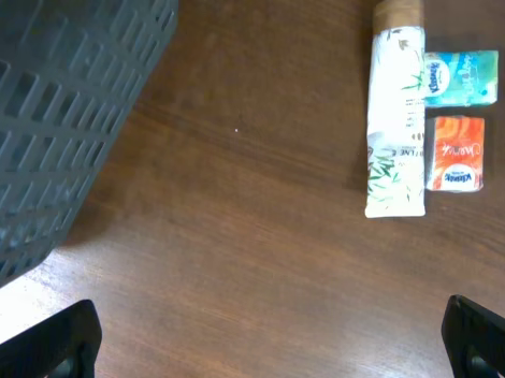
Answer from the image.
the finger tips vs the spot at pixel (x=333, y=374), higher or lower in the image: Higher.
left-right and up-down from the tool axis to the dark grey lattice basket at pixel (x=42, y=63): 0.133 m left / 0.052 m up.
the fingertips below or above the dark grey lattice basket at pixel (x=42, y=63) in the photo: Below.
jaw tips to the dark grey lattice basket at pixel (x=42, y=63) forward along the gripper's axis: 0.140 m.
